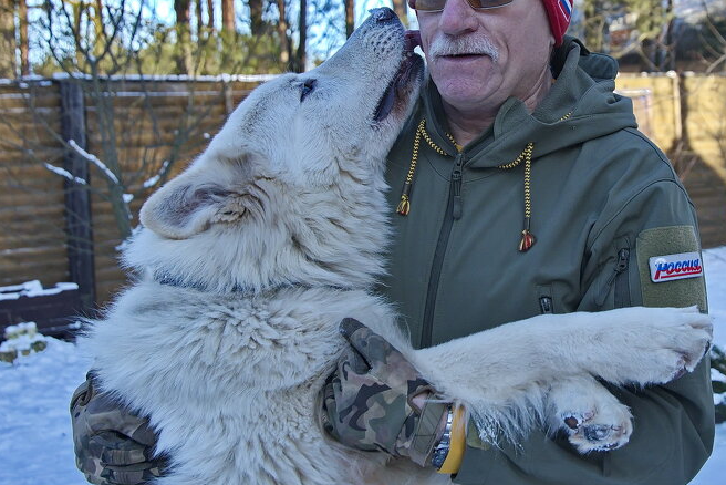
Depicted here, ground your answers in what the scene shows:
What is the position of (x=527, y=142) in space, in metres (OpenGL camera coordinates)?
(0.36, 0.22, -1.98)

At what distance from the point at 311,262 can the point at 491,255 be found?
0.58 meters

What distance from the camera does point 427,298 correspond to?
7.08 ft

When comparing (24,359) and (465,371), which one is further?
(24,359)

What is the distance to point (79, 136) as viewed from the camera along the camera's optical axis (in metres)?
10.5

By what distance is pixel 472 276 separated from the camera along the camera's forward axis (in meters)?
2.06

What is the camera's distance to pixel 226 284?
2.29 m

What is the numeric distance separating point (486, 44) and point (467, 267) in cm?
51

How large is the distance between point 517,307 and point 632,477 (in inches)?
18.5

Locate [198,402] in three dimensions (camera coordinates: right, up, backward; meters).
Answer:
(-0.38, -0.37, -2.07)

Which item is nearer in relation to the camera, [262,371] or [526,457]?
[526,457]

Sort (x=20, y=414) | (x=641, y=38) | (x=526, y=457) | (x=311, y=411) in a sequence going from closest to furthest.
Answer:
(x=526, y=457) → (x=311, y=411) → (x=20, y=414) → (x=641, y=38)

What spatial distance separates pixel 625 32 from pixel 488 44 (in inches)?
703

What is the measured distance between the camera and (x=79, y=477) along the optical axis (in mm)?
6183

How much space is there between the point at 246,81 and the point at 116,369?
965 cm

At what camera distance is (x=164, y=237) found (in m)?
2.34

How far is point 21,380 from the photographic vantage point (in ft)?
28.5

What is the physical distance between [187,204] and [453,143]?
0.70 metres

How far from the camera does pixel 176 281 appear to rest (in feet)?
7.62

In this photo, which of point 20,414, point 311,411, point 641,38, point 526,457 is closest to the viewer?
point 526,457

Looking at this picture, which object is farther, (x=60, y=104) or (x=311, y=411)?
(x=60, y=104)

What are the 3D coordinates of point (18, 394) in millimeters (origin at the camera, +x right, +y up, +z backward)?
(-3134, -1386, -8266)

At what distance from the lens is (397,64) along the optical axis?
264 cm
